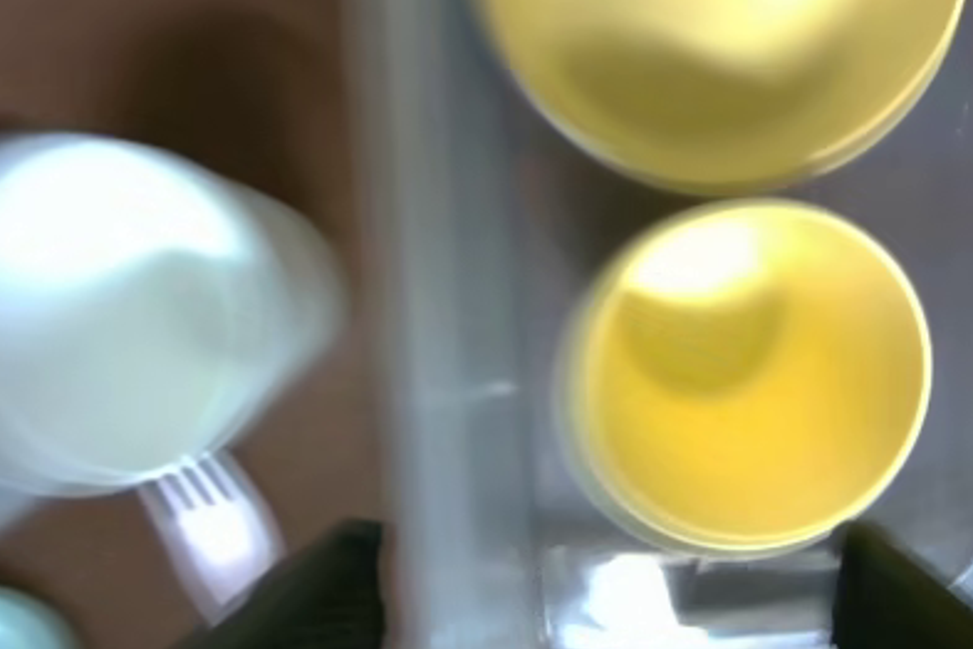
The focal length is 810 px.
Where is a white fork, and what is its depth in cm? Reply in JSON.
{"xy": [206, 509], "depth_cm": 26.6}
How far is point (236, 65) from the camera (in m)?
0.261
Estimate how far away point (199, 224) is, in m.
0.192
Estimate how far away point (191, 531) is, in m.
0.267
